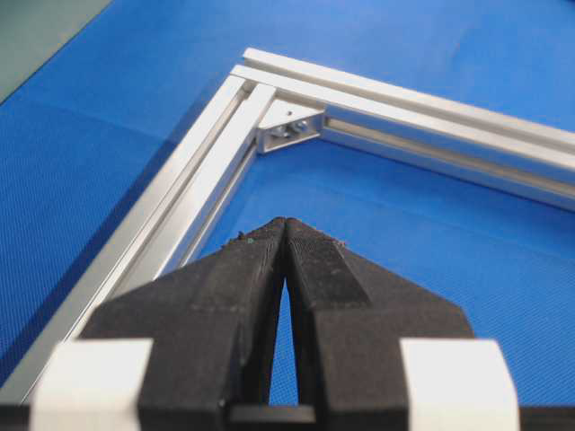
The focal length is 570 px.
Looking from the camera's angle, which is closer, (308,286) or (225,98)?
(308,286)

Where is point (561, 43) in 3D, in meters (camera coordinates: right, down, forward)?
(0.204, -0.122, 0.410)

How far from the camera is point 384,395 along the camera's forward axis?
0.065 m

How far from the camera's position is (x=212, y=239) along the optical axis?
28.2 cm

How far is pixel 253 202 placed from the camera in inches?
11.78

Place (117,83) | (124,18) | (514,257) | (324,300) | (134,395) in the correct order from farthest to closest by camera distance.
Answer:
(124,18), (117,83), (514,257), (324,300), (134,395)

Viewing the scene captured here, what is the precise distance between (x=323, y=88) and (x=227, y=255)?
0.223 meters

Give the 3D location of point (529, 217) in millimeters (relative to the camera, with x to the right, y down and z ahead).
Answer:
(133, 3, 300)

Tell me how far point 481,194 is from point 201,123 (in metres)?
0.155

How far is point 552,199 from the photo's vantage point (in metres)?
0.303

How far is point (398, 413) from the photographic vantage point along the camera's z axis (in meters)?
0.064

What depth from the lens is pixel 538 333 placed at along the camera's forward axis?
0.255 metres

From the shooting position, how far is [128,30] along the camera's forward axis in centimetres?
40.1

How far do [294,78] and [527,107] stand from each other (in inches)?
5.97

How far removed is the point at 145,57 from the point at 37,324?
201 millimetres

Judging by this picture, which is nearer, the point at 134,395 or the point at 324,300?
the point at 134,395

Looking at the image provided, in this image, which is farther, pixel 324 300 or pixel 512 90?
pixel 512 90

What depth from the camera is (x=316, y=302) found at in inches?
3.31

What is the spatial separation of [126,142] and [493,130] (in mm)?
201

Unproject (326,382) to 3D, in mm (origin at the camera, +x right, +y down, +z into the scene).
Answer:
(6, 20, 67)

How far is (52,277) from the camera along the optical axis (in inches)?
10.47

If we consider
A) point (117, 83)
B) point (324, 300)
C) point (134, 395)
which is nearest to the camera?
point (134, 395)

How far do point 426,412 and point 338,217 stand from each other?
0.232m
